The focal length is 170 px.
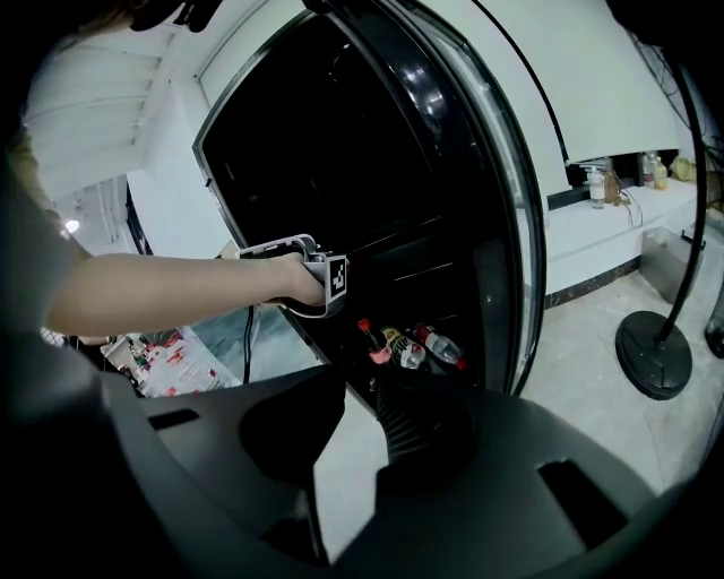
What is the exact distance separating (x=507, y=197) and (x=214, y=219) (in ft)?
4.654

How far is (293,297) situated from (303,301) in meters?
0.013

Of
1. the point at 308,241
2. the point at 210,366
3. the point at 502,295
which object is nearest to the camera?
the point at 502,295

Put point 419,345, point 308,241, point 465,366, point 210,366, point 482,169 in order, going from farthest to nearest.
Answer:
point 210,366, point 419,345, point 465,366, point 308,241, point 482,169

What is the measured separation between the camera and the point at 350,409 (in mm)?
725

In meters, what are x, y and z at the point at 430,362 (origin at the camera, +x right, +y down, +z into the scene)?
(0.212, 0.238, 0.477)

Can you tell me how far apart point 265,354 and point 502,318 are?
1083 millimetres

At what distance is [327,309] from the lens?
7.72 inches

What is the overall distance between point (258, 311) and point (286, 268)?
91.2 centimetres

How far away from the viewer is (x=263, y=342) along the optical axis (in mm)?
890

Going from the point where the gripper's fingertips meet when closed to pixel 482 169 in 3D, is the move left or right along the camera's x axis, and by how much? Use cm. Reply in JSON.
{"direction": "right", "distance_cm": 10.2}

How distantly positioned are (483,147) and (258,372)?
1.151 m

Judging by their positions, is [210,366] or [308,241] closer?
[308,241]

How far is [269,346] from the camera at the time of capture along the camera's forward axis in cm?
92.0

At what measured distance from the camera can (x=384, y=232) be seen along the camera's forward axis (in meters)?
0.518

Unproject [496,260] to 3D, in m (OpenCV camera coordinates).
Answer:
(0.128, -0.023, 0.137)

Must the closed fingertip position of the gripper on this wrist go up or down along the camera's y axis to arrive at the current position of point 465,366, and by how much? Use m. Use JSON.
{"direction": "down", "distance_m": 0.167}

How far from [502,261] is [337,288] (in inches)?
7.14

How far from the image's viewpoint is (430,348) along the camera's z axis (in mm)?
495

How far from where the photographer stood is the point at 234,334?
0.754m

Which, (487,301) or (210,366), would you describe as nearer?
(487,301)

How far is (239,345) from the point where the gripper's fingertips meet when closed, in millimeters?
946

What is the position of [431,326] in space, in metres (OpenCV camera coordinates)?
(0.243, 0.143, 0.556)

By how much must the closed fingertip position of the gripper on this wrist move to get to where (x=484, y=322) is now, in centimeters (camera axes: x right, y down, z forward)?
(16.3, -0.5, 7.9)

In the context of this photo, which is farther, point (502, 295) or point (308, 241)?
point (308, 241)

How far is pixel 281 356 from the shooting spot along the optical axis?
3.158 ft

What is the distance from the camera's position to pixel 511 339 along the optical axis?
0.530 ft
